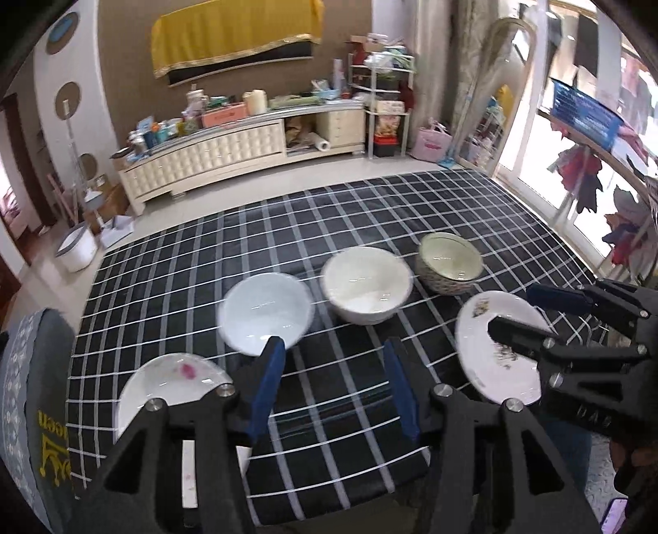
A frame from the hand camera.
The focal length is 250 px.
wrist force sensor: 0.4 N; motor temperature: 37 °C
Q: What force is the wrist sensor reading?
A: 0.4 N
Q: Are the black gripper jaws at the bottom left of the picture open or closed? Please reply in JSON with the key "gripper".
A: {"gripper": "open"}
Q: Estimate how far from the lens the spot at (422, 397) is. Answer in inches.
A: 3.0 in
Q: What's the depth to the spot at (245, 412)? Answer in inches.
A: 2.8 in
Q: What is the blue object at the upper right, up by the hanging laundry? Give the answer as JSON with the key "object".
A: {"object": "basket"}
Q: What is the depth value of the spot at (350, 214)? Answer in inches.
A: 20.1 in
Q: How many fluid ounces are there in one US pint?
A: 16 fluid ounces
Q: What's the depth to the spot at (381, 140)? Answer in inches.
A: 65.7 in
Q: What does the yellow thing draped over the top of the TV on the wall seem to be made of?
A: Cloth
